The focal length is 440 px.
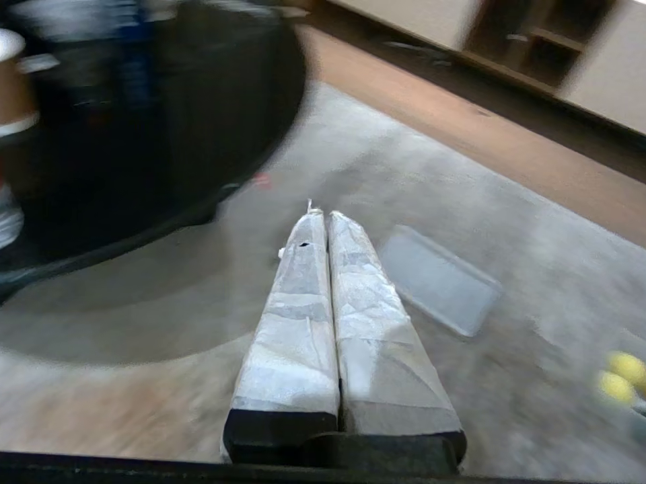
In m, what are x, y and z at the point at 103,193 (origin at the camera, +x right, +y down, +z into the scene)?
(-0.238, -0.053, 0.452)

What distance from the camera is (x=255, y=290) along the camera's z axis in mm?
915

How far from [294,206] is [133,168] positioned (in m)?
0.621

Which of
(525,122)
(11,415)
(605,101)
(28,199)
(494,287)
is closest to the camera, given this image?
(28,199)

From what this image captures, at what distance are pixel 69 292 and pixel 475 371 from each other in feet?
2.726

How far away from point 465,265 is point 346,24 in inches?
48.46

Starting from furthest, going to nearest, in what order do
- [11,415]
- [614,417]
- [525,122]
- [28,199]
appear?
1. [525,122]
2. [614,417]
3. [11,415]
4. [28,199]

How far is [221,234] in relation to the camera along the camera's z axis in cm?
99.3

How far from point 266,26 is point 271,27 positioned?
1.0 centimetres

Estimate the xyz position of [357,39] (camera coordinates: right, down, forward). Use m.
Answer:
(0.132, -0.798, 1.740)

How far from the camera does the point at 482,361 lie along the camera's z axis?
2.986 ft

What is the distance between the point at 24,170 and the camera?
45.4cm

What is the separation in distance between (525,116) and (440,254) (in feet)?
2.595

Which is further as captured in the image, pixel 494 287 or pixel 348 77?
pixel 348 77

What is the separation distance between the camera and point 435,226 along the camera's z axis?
1136mm

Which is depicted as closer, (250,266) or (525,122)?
(250,266)

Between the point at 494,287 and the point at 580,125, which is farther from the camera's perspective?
the point at 580,125

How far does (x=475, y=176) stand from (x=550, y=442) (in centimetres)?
72.7

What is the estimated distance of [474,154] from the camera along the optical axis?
1373 mm

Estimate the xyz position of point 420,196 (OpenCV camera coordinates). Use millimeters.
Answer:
(257, -121, 1198)

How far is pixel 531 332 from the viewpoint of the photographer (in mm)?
979

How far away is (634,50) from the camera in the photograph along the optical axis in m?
1.292

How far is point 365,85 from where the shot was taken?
5.015 feet
